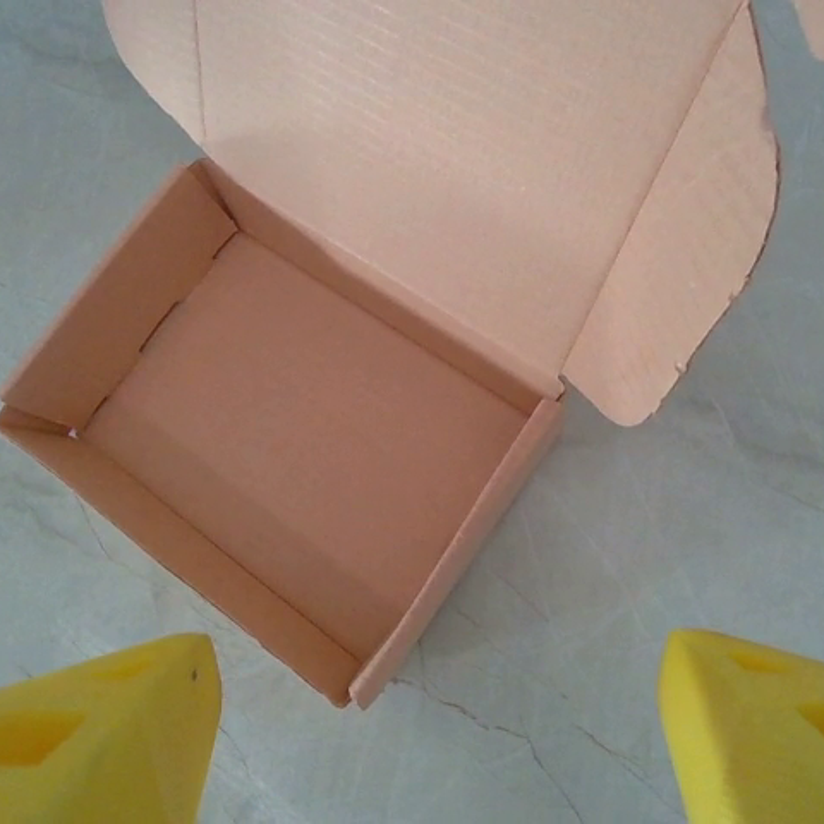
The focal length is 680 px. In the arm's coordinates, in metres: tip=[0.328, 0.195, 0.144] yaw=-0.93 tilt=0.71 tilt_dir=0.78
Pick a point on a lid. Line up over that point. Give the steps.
Lid: pixel (435, 155)
Spot straight below the gripper: (483, 619)
Gap right in the picture: about -0.004 m
Gap up in the picture: about 0.113 m
Picture right, in the arm's axes = (cos(yaw), sin(yaw)) = (cos(-0.93), sin(-0.93)) = (0.598, -0.802)
Picture up, in the arm's axes = (-sin(yaw), cos(yaw)) = (0.802, 0.598)
Move = gap right * picture right + gap up * picture up = -0.004 * (0.598, -0.802) + 0.113 * (0.802, 0.598) = (0.088, 0.071) m
Target = tip + move = (0.328, 0.195) + (0.088, 0.071) = (0.416, 0.266) m
Distance to move = sqrt(0.088^2 + 0.071^2) = 0.113 m
Lined up before the move (within 0.02 m)? 0.113 >= 0.02, so no
